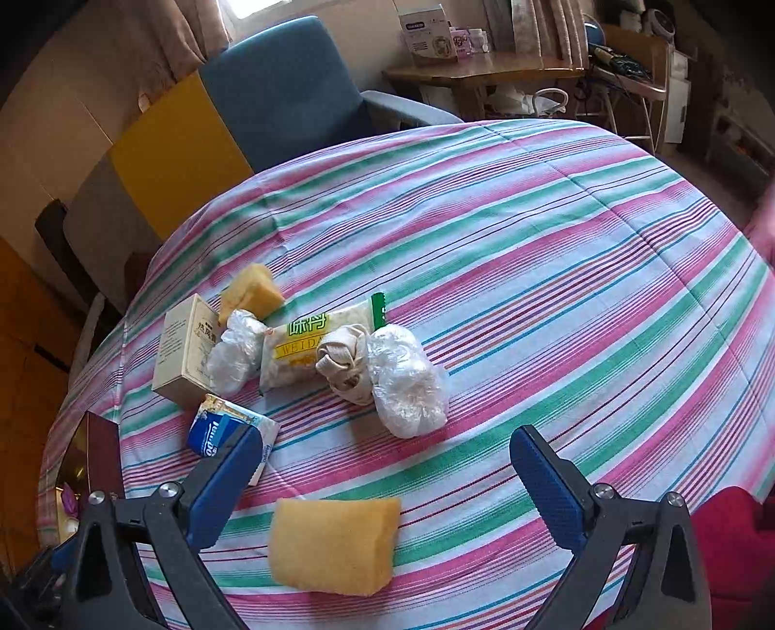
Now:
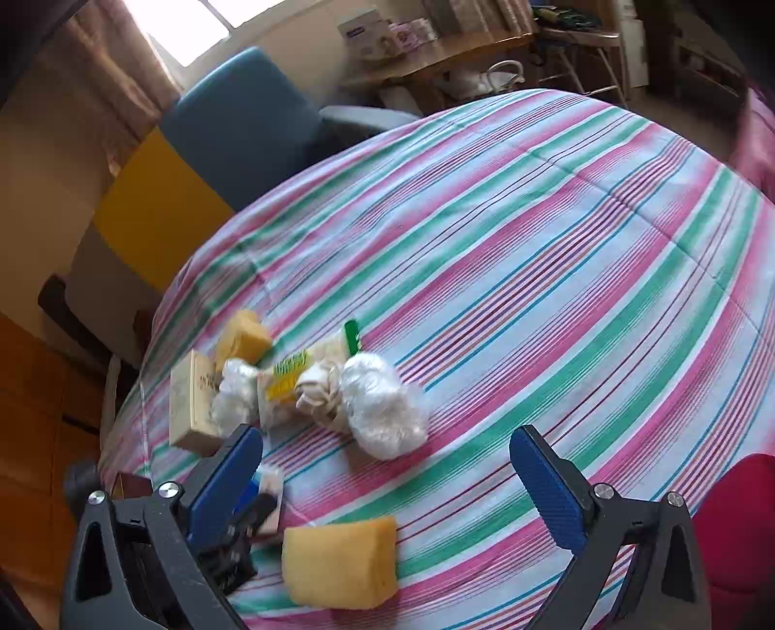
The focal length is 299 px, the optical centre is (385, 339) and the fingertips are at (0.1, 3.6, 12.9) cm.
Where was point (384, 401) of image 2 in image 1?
[415, 375]
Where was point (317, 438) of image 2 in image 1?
[322, 407]
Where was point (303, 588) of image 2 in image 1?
[290, 567]
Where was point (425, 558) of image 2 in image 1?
[426, 546]
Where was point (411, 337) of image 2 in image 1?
[439, 321]
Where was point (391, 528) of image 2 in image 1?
[396, 511]
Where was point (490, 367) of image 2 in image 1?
[514, 363]
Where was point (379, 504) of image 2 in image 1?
[382, 484]
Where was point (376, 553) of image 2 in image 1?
[381, 537]
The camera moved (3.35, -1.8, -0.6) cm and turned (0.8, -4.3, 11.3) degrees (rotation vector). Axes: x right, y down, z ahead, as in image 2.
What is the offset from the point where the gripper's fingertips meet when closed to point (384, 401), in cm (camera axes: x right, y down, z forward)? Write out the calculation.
Same point in image 1: (415, 375)
Lens distortion: small
Without the rotation = (415, 375) rotated by (-0.8, 4.3, -11.3) degrees = (445, 371)
Shift in x = 445 - 384 = 61 px
Pixels from centre = 445 - 385 = 60 px
Depth = (focal length × move right - pixels from centre × move ahead) / shift = (299 × 3.35 - 60 × (-0.6)) / 61 = (1001.65 - (-36)) / 61 = 1037.65 / 61 = 17.0 cm
Right of the camera = (x - centre x) × depth / focal length = (384 - 385) × 17.0 / 299 = -0.1 cm
Down from the camera = (y - centre y) × depth / focal length = (401 - 339) × 17.0 / 299 = 3.5 cm
From the fingertips = (right, down, depth) - fingertips = (-0.1, 3.5, 17.0) - (0.1, 3.6, 12.9) = (-0.2, -0.1, 4.1) cm
Between the fingers? no
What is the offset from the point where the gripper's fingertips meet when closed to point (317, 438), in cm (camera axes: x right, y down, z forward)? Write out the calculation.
Same point in image 1: (322, 407)
Lens distortion: small
Without the rotation = (322, 407) rotated by (-0.8, 4.3, -11.3) degrees = (360, 419)
Shift in x = 360 - 317 = 43 px
Pixels from centre = 360 - 385 = -25 px
Depth = (focal length × move right - pixels from centre × move ahead) / shift = (299 × 3.35 - (-25) × (-0.6)) / 43 = (1001.65 - 15) / 43 = 986.65 / 43 = 22.9 cm
Right of the camera ≈ -5.5 cm
Down from the camera ≈ 8.1 cm
From the fingertips = (right, down, depth) - fingertips = (-5.5, 8.1, 22.9) - (0.1, 3.6, 12.9) = (-5.6, 4.5, 10.0) cm
Between the fingers? no
